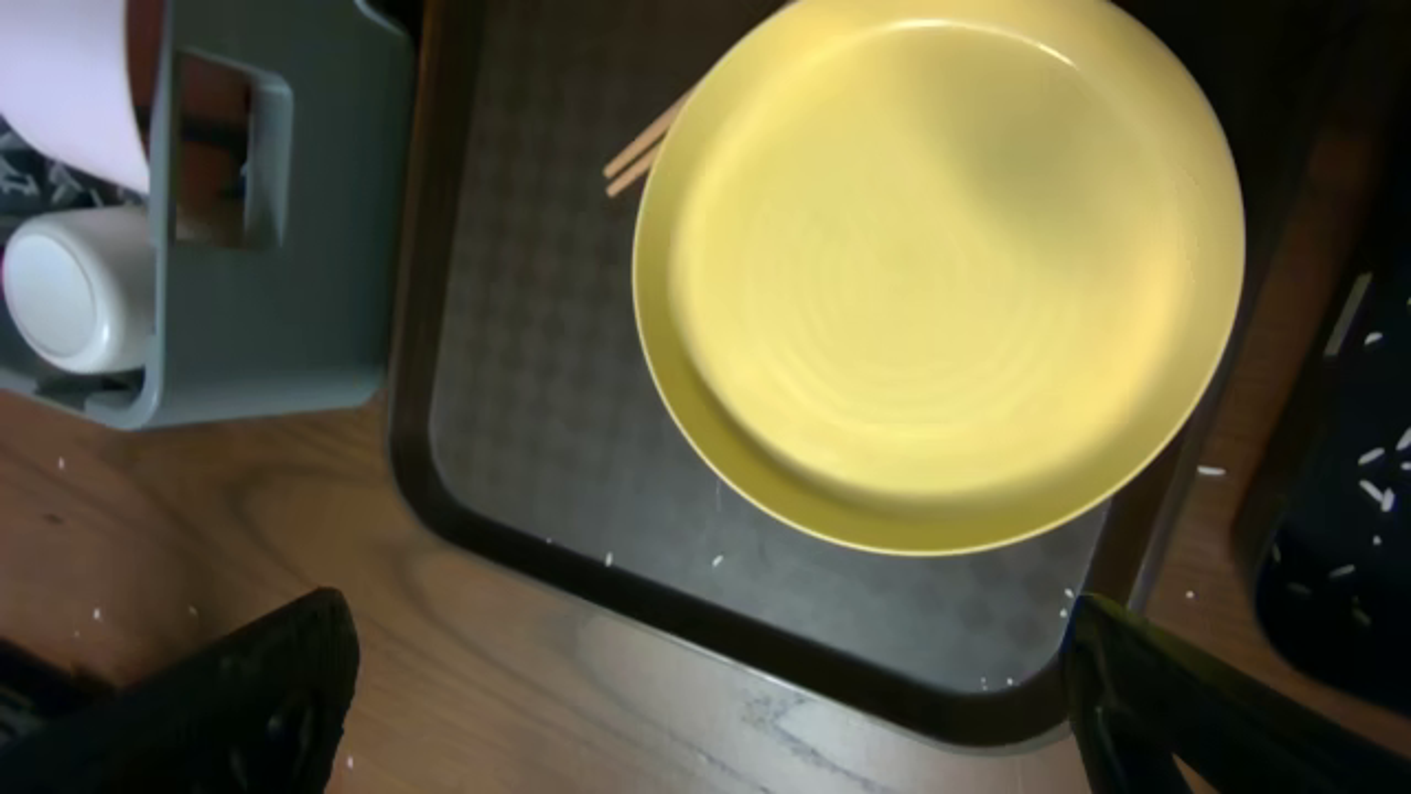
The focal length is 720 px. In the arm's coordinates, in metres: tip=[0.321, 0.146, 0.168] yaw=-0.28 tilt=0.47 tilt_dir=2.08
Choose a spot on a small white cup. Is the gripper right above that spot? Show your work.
Small white cup: at (80, 256)
Going straight down, the gripper lands at: (864, 446)
Error right in the picture ≈ -0.249 m
Error up in the picture ≈ 0.064 m
Picture right, in the arm's axes = (cos(yaw), sin(yaw)) = (cos(-0.28), sin(-0.28)) = (0.961, -0.276)
Picture up, in the arm's axes = (-sin(yaw), cos(yaw)) = (0.276, 0.961)
Move = error right * picture right + error up * picture up = -0.249 * (0.961, -0.276) + 0.064 * (0.276, 0.961) = (-0.222, 0.130) m
New position = tip + move = (0.321, 0.146) + (-0.222, 0.130) = (0.099, 0.276) m
Length of the move = sqrt((-0.222)^2 + 0.130^2) = 0.257 m
Lined up (within 0.02 m)? 0.257 >= 0.02, so no
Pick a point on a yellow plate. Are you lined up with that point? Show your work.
Yellow plate: at (938, 256)
Going straight down, the gripper lands at: (864, 446)
Error right in the picture ≈ 0.023 m
Error up in the picture ≈ 0.066 m
Picture right, in the arm's axes = (cos(yaw), sin(yaw)) = (cos(-0.28), sin(-0.28)) = (0.961, -0.276)
Picture up, in the arm's axes = (-sin(yaw), cos(yaw)) = (0.276, 0.961)
Move = error right * picture right + error up * picture up = 0.023 * (0.961, -0.276) + 0.066 * (0.276, 0.961) = (0.040, 0.057) m
New position = tip + move = (0.321, 0.146) + (0.040, 0.057) = (0.361, 0.203) m
Length of the move = sqrt(0.040^2 + 0.057^2) = 0.070 m
Lined up (within 0.02 m)? 0.070 >= 0.02, so no
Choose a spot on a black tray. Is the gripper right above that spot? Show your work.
Black tray: at (552, 473)
Going straight down, the gripper lands at: (864, 446)
Error right in the picture ≈ -0.130 m
Error up in the picture ≈ -0.022 m
Picture right, in the arm's axes = (cos(yaw), sin(yaw)) = (cos(-0.28), sin(-0.28)) = (0.961, -0.276)
Picture up, in the arm's axes = (-sin(yaw), cos(yaw)) = (0.276, 0.961)
Move = error right * picture right + error up * picture up = -0.130 * (0.961, -0.276) + (-0.022) * (0.276, 0.961) = (-0.131, 0.015) m
New position = tip + move = (0.321, 0.146) + (-0.131, 0.015) = (0.190, 0.161) m
Length of the move = sqrt((-0.131)^2 + 0.015^2) = 0.132 m
Lined up (within 0.02 m)? 0.132 >= 0.02, so no
